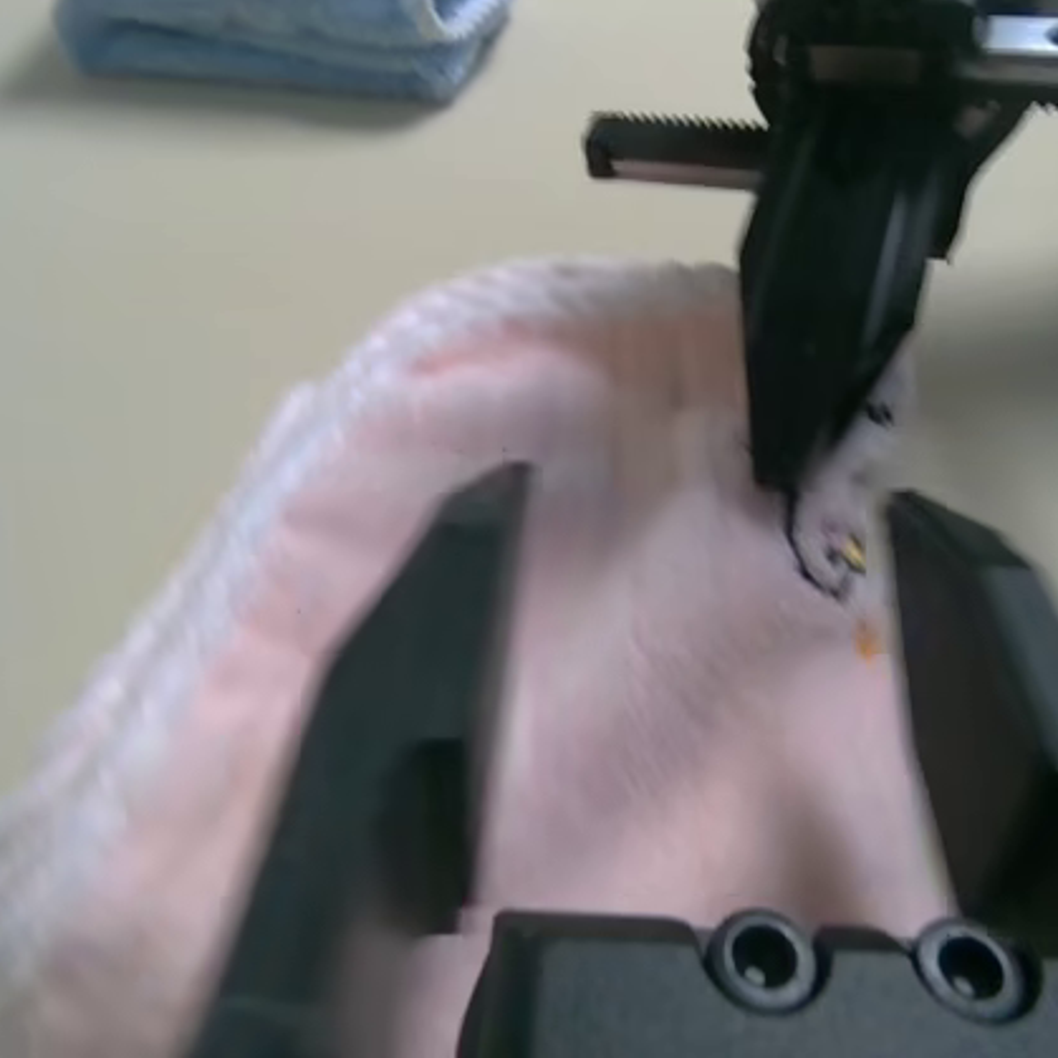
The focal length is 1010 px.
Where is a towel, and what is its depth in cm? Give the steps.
Location: (407, 34)
Opposite edges: (71, 60), (509, 1)
Span in the image = √((509 - 71)² + (60 - 1)²) = 442 px
True span ≈ 16.9 cm
Distance = focal length · true span / span in the image = 1010 · 16.9 / 442 = 38.6 cm
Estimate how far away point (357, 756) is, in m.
0.075
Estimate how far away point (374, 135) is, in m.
0.363
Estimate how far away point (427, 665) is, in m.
0.084
